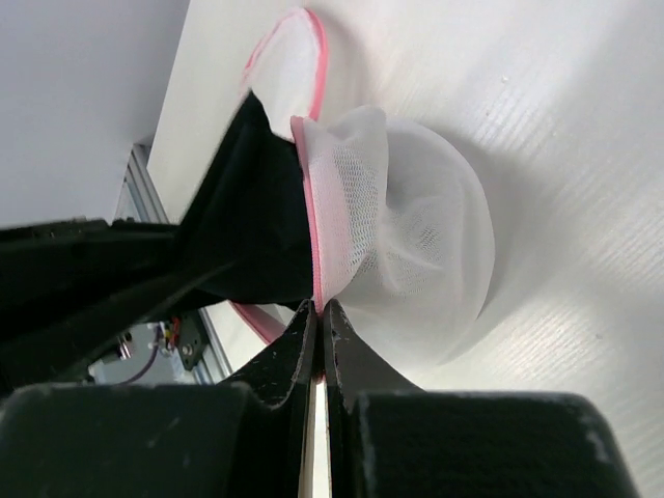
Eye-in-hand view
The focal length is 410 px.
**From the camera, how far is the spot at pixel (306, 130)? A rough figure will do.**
around 12 centimeters

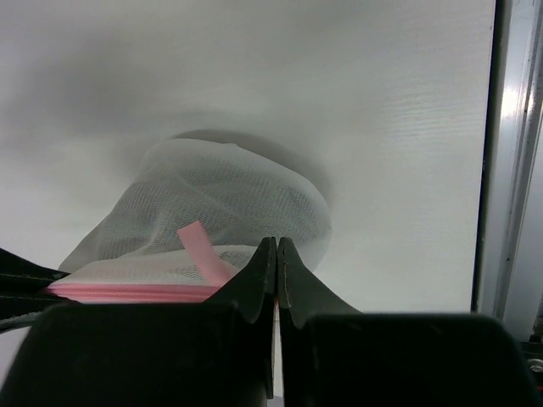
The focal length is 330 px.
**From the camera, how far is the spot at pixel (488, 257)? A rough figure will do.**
around 24 centimeters

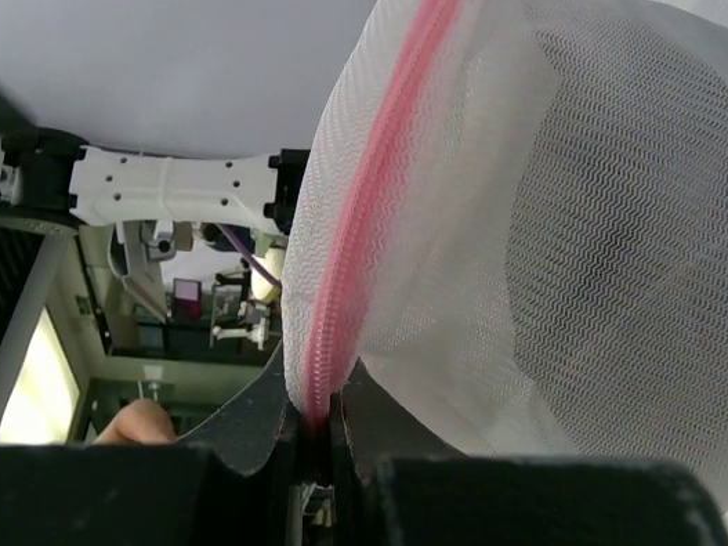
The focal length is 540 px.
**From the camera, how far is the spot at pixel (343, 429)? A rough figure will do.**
around 8 centimeters

